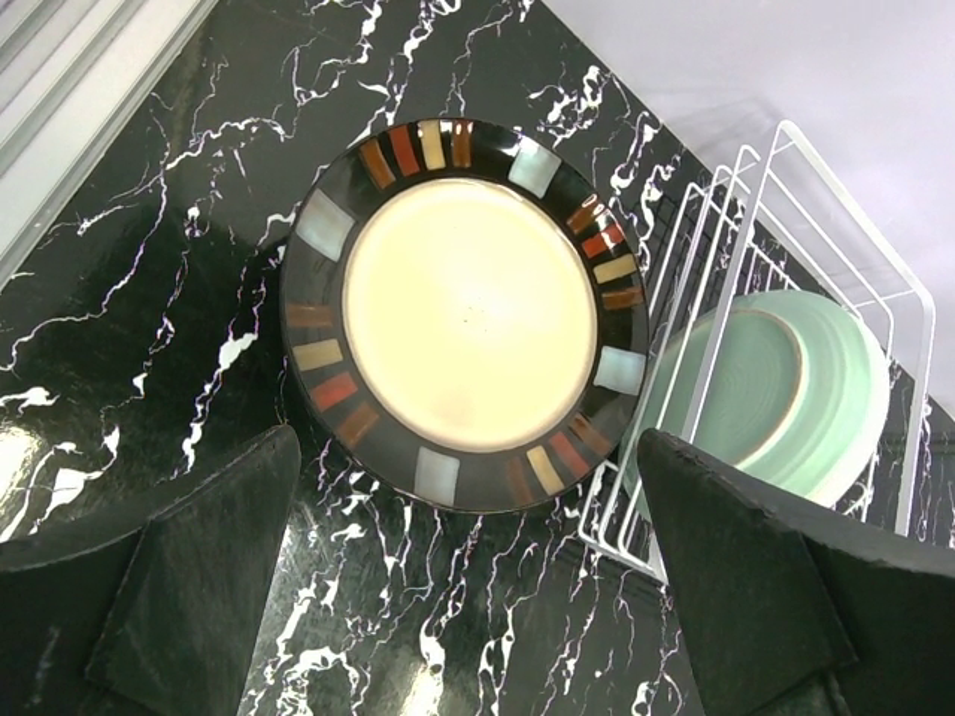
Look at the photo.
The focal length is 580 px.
- If I poke the rack at (x=781, y=200) on its left side, will it slide toward the centre of the photo?
= no
- Turning the camera which way, left or right, would fail to move the pale green plate at (x=797, y=402) toward the centre of the frame?
= left
